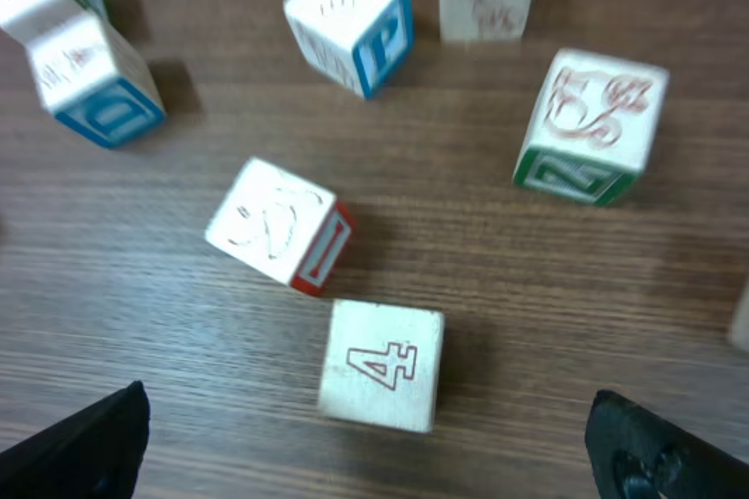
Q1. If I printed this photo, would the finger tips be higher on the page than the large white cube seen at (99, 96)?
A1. no

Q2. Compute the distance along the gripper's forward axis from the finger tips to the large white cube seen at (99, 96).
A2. approx. 95 millimetres

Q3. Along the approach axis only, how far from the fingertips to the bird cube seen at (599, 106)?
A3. approx. 56 millimetres

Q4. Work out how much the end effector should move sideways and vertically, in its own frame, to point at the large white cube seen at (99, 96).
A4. 96 millimetres left / 53 millimetres up

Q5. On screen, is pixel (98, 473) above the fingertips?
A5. no

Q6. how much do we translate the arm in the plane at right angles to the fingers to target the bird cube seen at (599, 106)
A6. 63 millimetres right / 54 millimetres up

